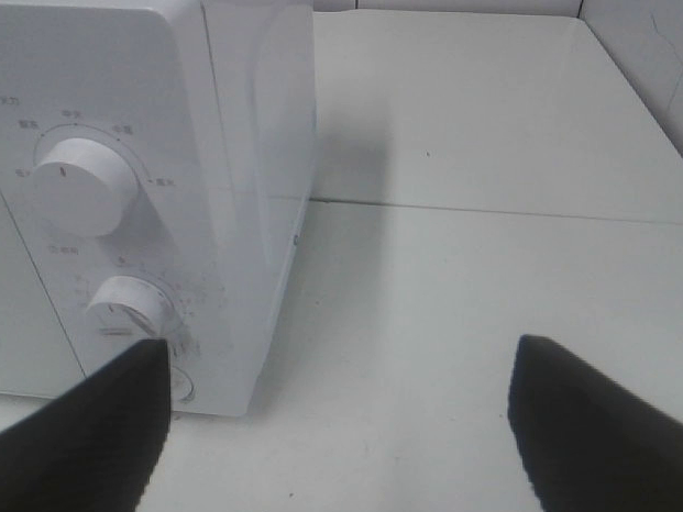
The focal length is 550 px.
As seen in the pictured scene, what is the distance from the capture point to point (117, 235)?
0.251m

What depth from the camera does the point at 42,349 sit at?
31.4 cm

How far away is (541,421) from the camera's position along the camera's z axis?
0.355ft

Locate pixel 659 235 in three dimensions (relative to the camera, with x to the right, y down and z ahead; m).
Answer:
(0.293, -0.019, 0.511)

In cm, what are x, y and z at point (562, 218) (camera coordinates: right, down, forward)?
(21.1, -3.7, 52.8)

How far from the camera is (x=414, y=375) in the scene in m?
0.384

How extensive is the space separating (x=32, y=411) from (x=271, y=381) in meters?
0.151

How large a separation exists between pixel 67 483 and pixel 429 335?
0.351 metres

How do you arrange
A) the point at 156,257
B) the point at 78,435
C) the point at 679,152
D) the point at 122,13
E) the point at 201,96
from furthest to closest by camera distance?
the point at 679,152
the point at 156,257
the point at 201,96
the point at 122,13
the point at 78,435

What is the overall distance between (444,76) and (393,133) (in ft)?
0.638

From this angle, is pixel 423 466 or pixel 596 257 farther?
pixel 596 257

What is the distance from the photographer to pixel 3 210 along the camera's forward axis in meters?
0.250

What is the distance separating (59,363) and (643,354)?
389mm

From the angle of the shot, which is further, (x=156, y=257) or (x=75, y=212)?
(x=156, y=257)

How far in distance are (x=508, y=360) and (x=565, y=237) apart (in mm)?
167

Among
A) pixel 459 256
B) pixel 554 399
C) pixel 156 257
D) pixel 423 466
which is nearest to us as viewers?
pixel 554 399

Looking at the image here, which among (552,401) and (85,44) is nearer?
(552,401)

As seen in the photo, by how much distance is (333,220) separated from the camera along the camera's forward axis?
0.517 metres

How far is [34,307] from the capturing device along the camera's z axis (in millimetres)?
291

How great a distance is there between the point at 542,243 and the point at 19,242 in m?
0.410

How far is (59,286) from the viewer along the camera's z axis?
10.94 inches

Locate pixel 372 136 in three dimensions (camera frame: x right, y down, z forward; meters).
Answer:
(0.036, -0.140, 0.640)

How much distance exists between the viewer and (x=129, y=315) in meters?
0.260
